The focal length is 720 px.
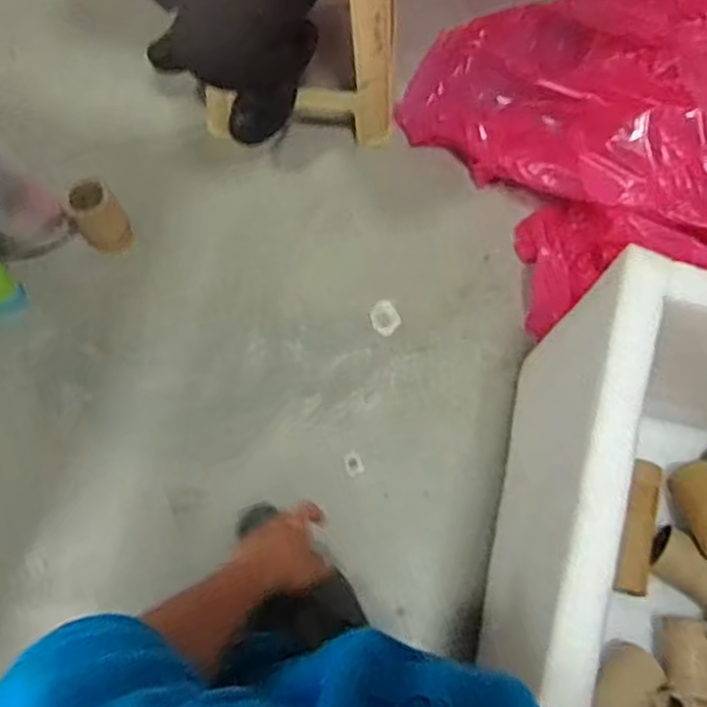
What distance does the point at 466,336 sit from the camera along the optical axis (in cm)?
148.9

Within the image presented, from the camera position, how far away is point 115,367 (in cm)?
145.9

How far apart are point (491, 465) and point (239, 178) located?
815 mm

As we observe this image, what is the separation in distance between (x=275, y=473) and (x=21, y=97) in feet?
3.573

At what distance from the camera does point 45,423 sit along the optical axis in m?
1.421

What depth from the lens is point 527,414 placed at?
4.366ft

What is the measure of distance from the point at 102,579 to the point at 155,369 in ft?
1.307

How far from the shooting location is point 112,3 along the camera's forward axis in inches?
64.32

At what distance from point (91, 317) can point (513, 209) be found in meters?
0.938

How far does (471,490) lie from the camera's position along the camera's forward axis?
1.365 metres

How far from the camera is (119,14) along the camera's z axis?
1634 millimetres

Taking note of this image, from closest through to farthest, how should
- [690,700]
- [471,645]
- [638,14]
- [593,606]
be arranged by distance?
1. [593,606]
2. [690,700]
3. [471,645]
4. [638,14]

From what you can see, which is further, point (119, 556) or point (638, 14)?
point (638, 14)

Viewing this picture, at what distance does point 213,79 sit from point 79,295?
56.0 cm

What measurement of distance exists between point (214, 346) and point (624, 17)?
1.211 metres

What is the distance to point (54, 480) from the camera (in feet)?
4.611

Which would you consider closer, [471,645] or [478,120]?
[471,645]

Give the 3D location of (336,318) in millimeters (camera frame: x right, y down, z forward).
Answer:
(-36, -74, 1487)

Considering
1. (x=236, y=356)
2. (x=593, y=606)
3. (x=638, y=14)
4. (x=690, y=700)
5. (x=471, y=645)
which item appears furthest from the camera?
(x=638, y=14)

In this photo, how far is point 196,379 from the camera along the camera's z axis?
145.9 centimetres

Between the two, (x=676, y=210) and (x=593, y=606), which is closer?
(x=593, y=606)

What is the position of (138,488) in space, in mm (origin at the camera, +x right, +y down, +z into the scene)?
(-407, 252, 1392)

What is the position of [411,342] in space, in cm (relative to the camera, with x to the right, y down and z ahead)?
(11.8, -2.5, 148.1)
